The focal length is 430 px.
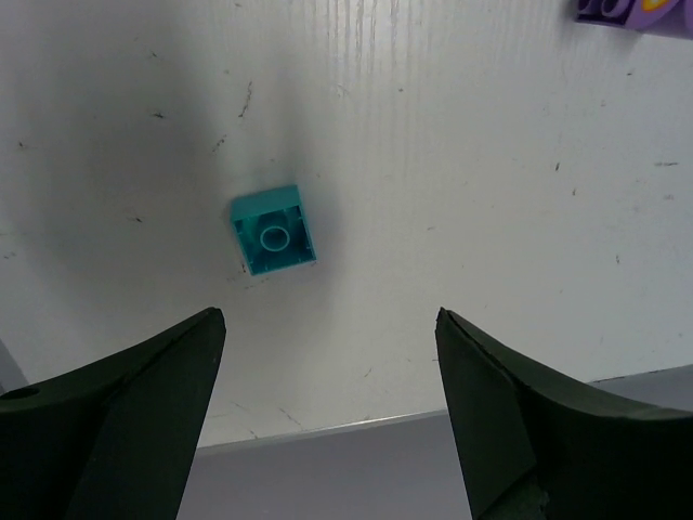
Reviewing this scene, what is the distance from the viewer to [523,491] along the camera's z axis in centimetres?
7.6

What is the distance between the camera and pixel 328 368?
0.281 m

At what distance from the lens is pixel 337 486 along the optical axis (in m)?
0.335

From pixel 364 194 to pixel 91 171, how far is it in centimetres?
12.4

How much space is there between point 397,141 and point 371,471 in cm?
26.8

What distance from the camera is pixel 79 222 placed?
19.4 cm

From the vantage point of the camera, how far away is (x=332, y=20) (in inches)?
6.55

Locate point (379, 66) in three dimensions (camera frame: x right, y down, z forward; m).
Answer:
(0.014, -0.085, 0.180)

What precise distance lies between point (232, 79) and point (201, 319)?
0.337 feet

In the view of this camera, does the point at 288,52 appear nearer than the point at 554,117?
Yes

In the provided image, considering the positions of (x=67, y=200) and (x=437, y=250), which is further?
(x=437, y=250)

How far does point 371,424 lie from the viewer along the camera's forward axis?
1.177 feet

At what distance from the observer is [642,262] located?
0.279 m

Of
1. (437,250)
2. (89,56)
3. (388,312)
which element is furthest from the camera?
(388,312)

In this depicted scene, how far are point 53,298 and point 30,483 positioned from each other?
18.6cm

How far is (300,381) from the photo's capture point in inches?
11.18

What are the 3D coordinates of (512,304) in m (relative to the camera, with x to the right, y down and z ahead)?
(0.109, 0.025, 0.279)

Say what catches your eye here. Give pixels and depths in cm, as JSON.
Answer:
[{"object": "small cyan brick", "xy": [273, 230], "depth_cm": 19.5}]
